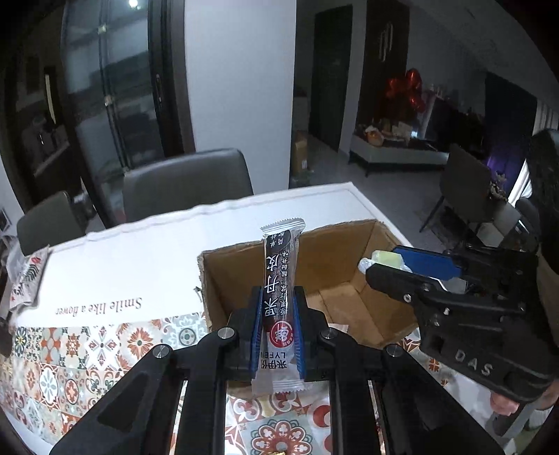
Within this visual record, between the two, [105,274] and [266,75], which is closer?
[105,274]

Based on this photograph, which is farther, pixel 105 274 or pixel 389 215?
pixel 389 215

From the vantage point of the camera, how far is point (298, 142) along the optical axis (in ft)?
4.353

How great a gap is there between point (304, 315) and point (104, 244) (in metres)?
0.566

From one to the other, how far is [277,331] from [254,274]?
164 mm

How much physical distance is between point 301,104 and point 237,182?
306.8 cm

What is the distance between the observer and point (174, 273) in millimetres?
379

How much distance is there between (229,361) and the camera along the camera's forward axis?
0.223 ft

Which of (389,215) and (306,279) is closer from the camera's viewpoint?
(306,279)

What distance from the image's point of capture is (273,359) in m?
0.095

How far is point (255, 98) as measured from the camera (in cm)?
101.3

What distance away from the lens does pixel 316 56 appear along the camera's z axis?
7.479 feet

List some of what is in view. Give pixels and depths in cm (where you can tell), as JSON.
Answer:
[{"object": "dark snack bar", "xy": [278, 287], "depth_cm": 11.7}, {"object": "patterned counter", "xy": [87, 350]}, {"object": "open box", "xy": [363, 315], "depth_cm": 31.7}]

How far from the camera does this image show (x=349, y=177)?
2.149m

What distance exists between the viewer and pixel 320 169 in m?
2.252

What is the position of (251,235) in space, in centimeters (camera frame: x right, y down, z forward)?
(-5.6, -0.7, 46.1)

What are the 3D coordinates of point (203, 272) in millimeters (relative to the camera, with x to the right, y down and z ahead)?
(-72, 34, 201)

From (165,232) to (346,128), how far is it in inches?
99.08
